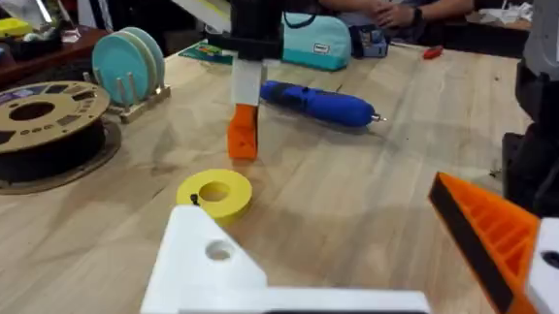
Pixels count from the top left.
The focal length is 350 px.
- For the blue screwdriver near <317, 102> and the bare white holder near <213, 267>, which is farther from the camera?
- the blue screwdriver
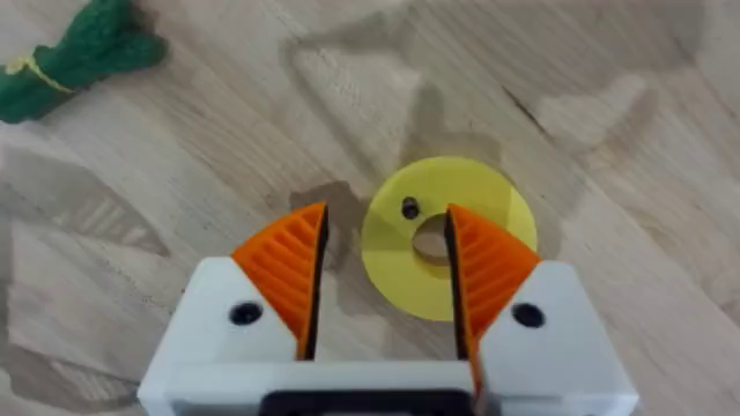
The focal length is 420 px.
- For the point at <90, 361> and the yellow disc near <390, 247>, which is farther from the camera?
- the point at <90, 361>
